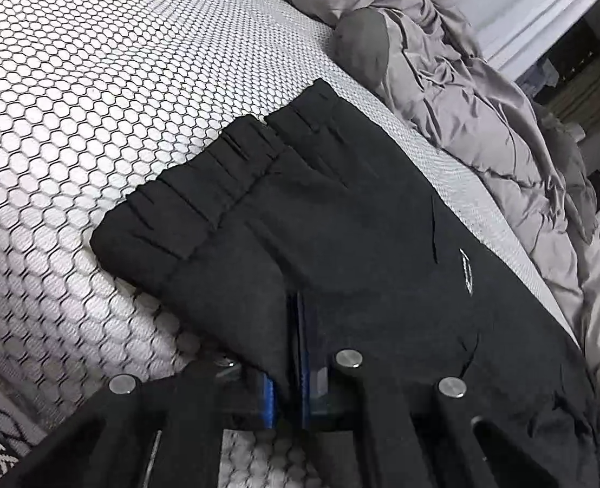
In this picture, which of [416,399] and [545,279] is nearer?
[416,399]

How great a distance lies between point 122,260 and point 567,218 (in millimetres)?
1023

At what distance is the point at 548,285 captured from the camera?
672mm

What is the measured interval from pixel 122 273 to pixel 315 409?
0.291 ft

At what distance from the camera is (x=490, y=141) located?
0.65 metres

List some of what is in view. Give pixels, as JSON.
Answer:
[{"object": "black pants", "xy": [354, 234]}]

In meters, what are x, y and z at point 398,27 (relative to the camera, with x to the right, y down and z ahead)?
(0.201, -0.423, 0.541)

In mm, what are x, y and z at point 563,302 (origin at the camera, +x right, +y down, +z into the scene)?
(688, 174, 664)

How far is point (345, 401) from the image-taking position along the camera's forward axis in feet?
0.25

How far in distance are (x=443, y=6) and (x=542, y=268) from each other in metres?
0.70

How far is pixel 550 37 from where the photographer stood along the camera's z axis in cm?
126.2

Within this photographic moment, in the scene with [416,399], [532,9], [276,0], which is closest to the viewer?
[416,399]

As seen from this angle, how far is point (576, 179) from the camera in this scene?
0.70 meters

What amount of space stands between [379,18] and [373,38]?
0.218ft

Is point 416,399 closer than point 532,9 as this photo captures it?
Yes

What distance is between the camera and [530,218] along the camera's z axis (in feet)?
2.19

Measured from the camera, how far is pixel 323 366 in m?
0.09

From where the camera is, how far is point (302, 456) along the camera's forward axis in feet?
0.46
